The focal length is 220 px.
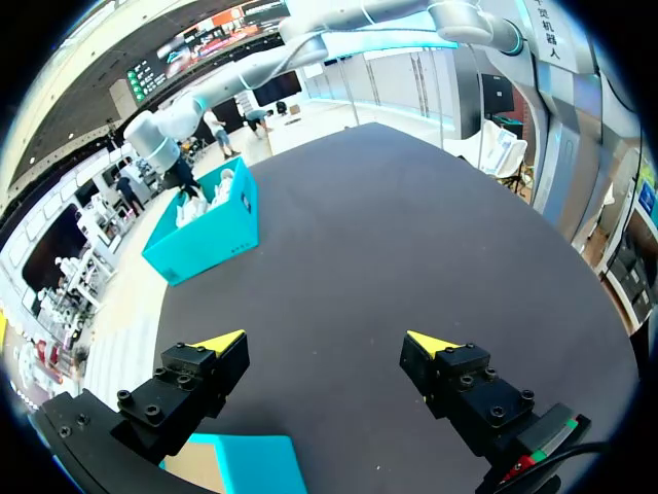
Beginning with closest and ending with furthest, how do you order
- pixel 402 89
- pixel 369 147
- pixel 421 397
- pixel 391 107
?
1. pixel 421 397
2. pixel 369 147
3. pixel 402 89
4. pixel 391 107

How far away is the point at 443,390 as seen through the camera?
60mm

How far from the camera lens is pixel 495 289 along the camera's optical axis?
0.270 meters

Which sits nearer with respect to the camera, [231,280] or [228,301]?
[228,301]

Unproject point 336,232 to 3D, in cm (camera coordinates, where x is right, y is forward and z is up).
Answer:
(2.1, 46.2, 4.3)

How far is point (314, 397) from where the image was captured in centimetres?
24.8

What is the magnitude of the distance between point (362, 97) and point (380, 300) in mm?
5904

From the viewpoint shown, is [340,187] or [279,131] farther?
[279,131]

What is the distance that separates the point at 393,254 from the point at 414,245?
0.151 ft

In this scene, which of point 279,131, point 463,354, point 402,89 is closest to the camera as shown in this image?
point 463,354

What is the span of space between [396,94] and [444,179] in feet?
14.169

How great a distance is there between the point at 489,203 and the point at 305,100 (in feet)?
27.590

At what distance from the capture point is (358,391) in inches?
9.49

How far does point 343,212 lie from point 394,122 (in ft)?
12.098

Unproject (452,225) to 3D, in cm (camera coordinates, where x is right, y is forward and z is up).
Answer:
(25.3, 38.3, 5.3)

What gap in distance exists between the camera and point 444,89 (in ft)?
7.339

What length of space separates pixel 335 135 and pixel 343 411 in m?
1.057

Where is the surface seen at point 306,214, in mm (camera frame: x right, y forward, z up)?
(-49, 536, 94)

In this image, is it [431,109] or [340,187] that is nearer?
[340,187]

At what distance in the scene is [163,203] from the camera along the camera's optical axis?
426.1 centimetres

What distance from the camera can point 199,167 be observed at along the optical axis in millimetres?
4934

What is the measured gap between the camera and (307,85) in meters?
6.374

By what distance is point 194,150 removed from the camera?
19.286 ft
